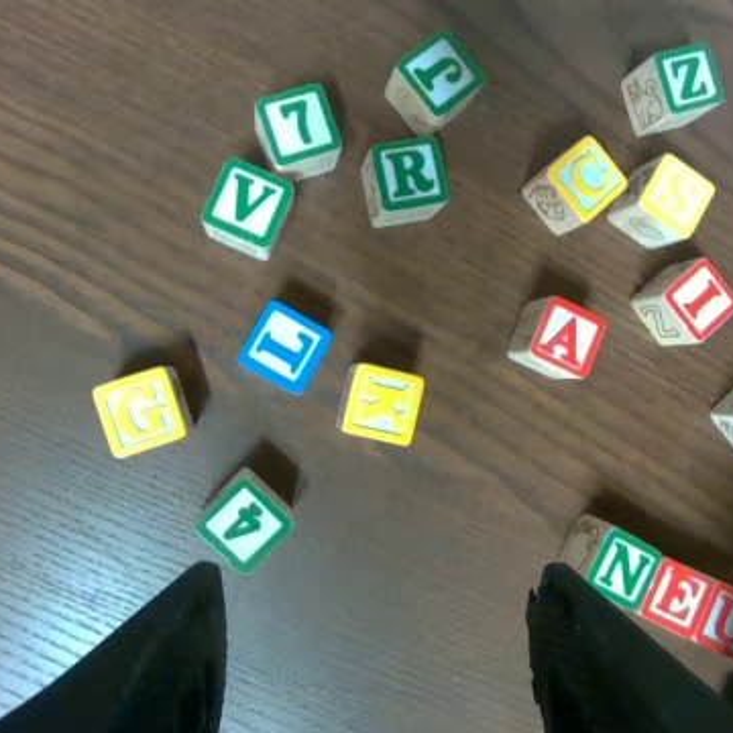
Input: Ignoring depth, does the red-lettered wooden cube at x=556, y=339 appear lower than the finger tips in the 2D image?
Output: No.
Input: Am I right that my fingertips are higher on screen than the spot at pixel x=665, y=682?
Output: Yes.
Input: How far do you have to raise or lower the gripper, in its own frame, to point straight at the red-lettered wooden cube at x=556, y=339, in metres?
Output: Down by 0.045 meters.
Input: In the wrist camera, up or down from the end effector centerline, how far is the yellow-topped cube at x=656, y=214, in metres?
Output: Up by 0.002 meters.
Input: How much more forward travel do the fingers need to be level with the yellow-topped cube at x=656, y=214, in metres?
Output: ~0.231 meters.
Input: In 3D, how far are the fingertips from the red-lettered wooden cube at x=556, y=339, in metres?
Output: ~0.219 meters.
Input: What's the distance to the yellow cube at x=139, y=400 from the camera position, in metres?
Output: ~0.264 meters.
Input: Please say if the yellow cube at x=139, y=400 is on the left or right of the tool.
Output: Left.
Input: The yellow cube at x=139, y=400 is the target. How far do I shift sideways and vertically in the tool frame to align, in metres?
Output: Left by 0.093 meters / down by 0.056 meters.
